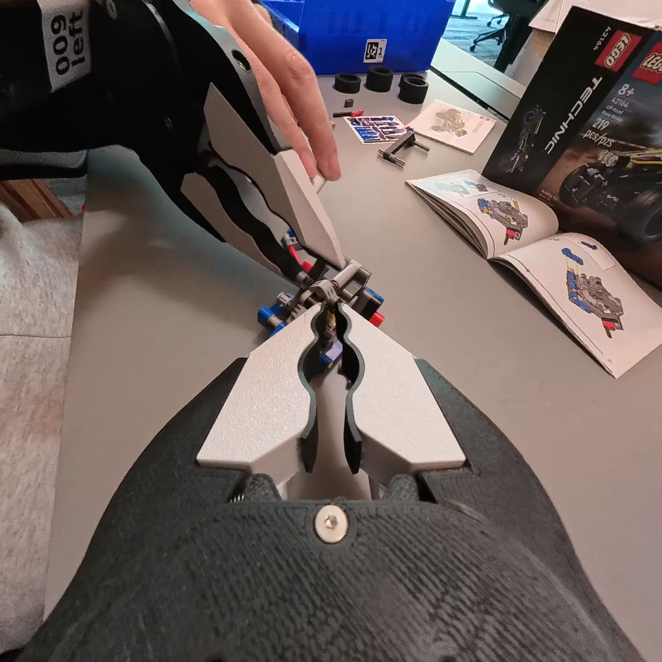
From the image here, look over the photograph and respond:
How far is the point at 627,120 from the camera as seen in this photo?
9.06 inches

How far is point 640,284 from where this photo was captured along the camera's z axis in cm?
26.6

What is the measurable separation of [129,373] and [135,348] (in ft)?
0.058

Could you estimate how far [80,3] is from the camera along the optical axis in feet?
0.395

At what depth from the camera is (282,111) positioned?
15.4 centimetres

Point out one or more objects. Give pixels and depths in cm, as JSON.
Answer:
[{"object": "assembly", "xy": [344, 283], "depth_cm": 16.7}, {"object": "blue bin", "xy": [358, 32], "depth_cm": 45.0}, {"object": "toy set box", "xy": [591, 125], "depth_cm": 24.8}, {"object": "open instruction booklet", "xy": [519, 229], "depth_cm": 27.2}, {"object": "sticker sheet", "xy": [376, 127], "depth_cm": 39.4}]

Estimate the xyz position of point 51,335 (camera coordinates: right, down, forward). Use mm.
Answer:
(-241, 4, 240)

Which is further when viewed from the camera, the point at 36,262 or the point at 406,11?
the point at 406,11

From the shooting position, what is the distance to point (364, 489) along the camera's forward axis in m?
0.151

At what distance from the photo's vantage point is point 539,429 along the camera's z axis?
179mm

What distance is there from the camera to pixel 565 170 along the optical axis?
10.81 inches

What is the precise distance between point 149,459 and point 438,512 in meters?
0.063

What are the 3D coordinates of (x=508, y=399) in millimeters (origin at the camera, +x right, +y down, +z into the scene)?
(120, 47, 188)

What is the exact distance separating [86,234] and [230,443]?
0.858 feet

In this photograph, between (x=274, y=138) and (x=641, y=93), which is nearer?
(x=274, y=138)

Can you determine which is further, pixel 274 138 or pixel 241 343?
pixel 241 343

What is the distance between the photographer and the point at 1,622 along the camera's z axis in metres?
0.183

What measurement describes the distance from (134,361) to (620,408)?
0.328 meters
